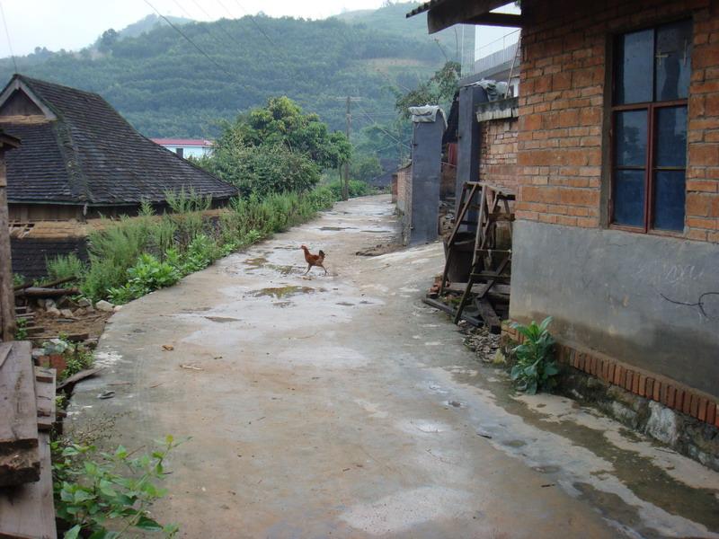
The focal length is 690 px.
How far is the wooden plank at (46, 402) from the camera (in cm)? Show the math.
Opposite edges: (45, 368), (47, 431)
Real size ≈ 39.0 cm
Size in pixels = √((47 - 45)² + (431 - 368)²) = 63 px
Depth = focal length × real size / size in pixels = 690 × 39.0 / 63 = 427.1 cm
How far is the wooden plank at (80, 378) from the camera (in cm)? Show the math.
Opposite edges: (56, 389), (99, 369)
Real size ≈ 40.9 cm
Size in pixels = √((99 - 56)² + (389 - 369)²) = 47 px
Depth = focal length × real size / size in pixels = 690 × 40.9 / 47 = 600.4 cm
